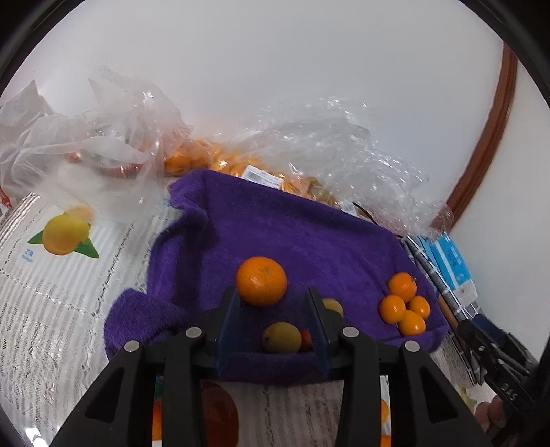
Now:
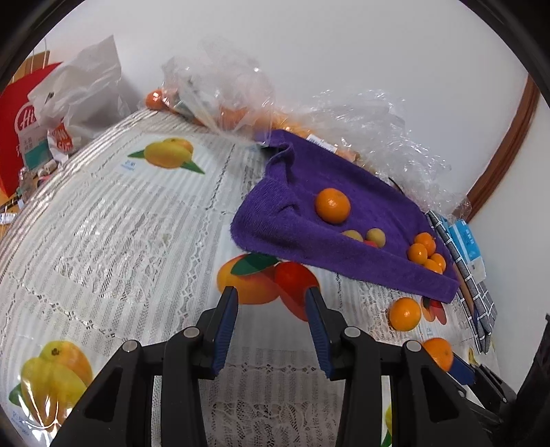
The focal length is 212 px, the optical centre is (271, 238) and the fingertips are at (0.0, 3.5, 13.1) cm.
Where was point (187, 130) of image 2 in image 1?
[97, 189]
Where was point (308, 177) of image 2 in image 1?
[239, 232]
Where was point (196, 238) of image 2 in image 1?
[82, 359]
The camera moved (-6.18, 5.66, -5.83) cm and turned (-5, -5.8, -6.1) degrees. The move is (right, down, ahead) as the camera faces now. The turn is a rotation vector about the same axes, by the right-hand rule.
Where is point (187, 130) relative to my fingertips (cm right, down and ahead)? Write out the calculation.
Match in image 1: (97, 189)
Lens distortion: too large to triangulate
Depth ~ 24.9 cm
Right of the camera ~ -11.7 cm
Down from the camera ~ -15.0 cm
Offset = (right, down, depth) - fingertips = (-11.7, -15.0, 24.9) - (0.0, 3.5, 13.1) = (-11.7, -18.5, 11.8) cm
Between the fingers? no
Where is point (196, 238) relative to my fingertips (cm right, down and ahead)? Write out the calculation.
Match in image 1: (82, 359)
Lens distortion: too large to triangulate
Depth ~ 15.1 cm
Right of the camera ~ -5.7 cm
Down from the camera ~ 0.0 cm
Offset = (right, down, depth) - fingertips = (-5.7, 0.0, 15.1) - (0.0, 3.5, 13.1) = (-5.7, -3.5, 2.0) cm
Between the fingers? no
